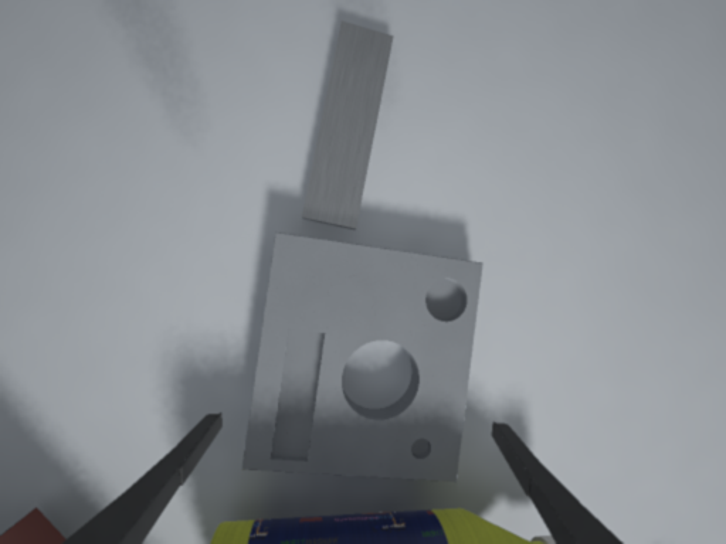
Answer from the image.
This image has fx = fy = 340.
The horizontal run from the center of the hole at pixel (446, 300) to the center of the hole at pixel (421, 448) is 7.5 centimetres.
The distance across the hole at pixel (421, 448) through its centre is 1.0 centimetres.
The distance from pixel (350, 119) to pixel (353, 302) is 9.4 centimetres.
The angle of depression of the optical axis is 82°.
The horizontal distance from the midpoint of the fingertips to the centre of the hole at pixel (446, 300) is 6.2 centimetres.
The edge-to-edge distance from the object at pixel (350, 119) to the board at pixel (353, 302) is 0.9 centimetres.
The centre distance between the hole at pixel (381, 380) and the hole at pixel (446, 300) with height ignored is 5.1 centimetres.
